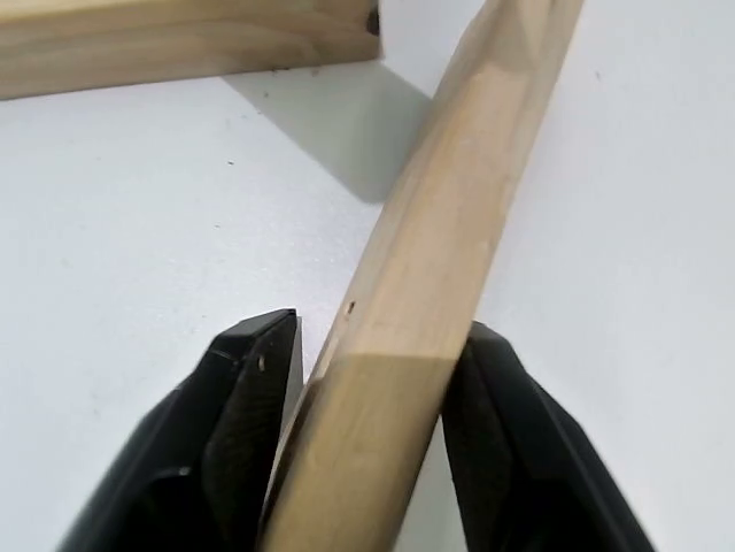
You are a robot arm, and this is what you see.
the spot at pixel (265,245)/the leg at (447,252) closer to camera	The leg at (447,252)
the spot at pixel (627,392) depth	10.6 cm
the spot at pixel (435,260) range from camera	7.6 cm
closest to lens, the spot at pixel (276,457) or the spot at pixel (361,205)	The spot at pixel (276,457)
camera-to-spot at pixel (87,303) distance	10.7 cm
